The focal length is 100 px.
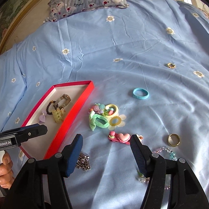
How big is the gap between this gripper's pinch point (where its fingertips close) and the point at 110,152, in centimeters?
4.3

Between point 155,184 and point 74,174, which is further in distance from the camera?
point 74,174

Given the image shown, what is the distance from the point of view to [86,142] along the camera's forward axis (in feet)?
0.589

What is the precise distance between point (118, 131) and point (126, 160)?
5.9 cm

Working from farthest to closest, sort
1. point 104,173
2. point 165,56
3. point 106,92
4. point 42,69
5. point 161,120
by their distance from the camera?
1. point 42,69
2. point 165,56
3. point 106,92
4. point 161,120
5. point 104,173

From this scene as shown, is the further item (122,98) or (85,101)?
(85,101)

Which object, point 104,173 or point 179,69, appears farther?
point 179,69

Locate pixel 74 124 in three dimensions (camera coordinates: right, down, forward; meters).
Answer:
(-0.074, 0.048, 0.229)

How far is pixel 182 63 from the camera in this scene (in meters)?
0.268

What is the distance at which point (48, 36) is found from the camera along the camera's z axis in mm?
461

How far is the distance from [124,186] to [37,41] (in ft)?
2.842

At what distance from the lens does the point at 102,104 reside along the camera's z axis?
0.733ft

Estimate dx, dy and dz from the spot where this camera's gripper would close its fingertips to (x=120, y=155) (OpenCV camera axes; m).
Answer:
(0.022, 0.036, 0.015)

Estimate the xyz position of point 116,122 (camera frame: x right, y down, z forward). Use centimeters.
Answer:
(2.4, 3.7, 19.7)

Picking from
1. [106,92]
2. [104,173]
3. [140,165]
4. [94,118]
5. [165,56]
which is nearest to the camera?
[140,165]

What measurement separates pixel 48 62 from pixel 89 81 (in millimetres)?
460

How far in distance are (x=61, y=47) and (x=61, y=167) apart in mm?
628

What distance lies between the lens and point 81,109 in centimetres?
26.3

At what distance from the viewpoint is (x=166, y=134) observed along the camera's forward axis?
139mm

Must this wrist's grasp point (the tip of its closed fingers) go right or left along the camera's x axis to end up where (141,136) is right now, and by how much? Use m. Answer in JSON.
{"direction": "right", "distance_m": 0.058}

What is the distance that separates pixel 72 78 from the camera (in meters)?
0.449

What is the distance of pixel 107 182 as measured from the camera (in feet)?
0.358

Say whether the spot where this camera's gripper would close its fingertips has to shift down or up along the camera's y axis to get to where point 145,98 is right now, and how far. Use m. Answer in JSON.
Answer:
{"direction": "up", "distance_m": 0.058}

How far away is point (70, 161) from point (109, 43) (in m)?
0.530

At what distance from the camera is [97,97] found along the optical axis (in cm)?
27.7

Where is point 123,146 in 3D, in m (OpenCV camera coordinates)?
(0.032, 0.069, 0.153)

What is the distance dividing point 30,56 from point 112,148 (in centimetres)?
87.3
